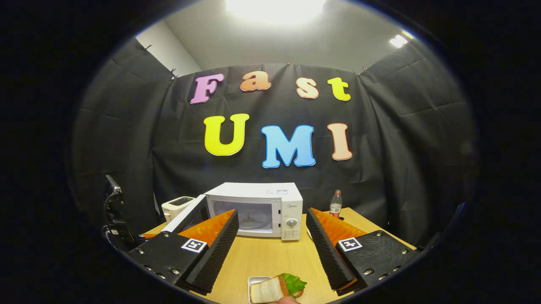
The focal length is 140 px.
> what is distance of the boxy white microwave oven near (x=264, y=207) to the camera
24 inches
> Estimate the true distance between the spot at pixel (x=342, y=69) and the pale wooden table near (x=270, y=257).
68 inches
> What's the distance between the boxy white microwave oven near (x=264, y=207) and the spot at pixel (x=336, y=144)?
26 inches
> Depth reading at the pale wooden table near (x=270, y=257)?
14 inches
